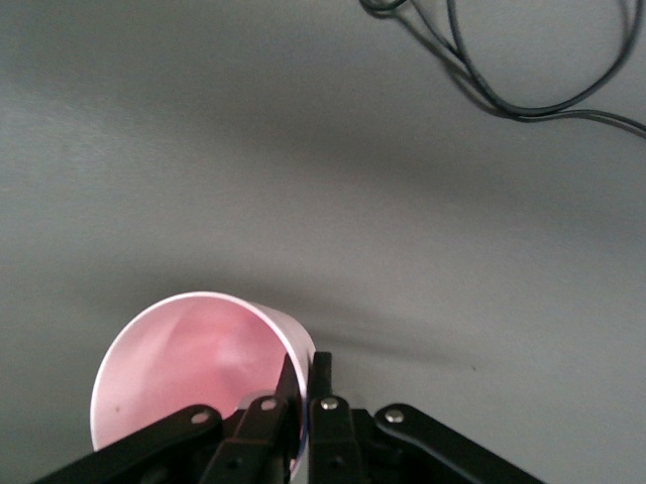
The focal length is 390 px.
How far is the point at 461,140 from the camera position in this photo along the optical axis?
252 mm

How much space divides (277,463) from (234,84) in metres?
0.222

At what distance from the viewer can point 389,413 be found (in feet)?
0.366

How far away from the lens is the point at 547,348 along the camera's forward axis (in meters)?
0.253

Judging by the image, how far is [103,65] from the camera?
24.9 centimetres

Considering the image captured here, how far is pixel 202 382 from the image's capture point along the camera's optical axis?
217 millimetres

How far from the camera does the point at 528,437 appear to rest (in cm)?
25.3

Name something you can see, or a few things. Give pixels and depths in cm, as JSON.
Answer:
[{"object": "cup", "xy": [187, 363], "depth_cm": 21.1}]

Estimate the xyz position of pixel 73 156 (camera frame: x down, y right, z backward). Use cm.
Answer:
(-5.6, -16.3, -25.0)

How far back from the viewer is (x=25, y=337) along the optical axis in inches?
9.87

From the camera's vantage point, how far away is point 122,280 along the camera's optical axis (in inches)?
9.87

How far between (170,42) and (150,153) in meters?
0.073

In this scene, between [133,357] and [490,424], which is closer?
[133,357]

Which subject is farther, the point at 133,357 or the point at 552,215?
the point at 552,215

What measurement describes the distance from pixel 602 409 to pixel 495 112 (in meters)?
0.207

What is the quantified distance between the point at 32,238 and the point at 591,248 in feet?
1.192

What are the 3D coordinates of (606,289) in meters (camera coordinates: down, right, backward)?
(0.030, 0.183, -0.253)
